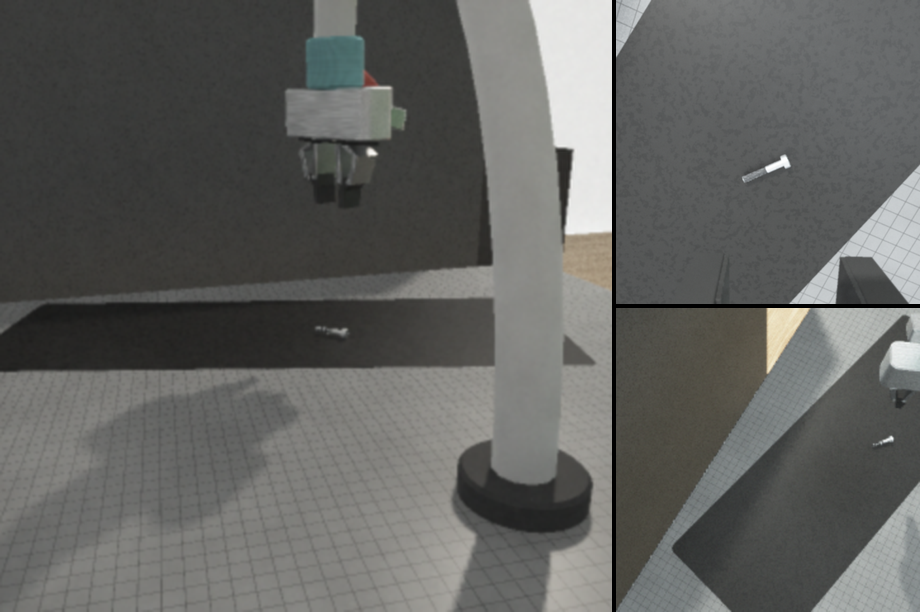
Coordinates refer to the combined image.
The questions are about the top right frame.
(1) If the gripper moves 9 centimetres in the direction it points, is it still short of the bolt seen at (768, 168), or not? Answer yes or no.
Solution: Yes
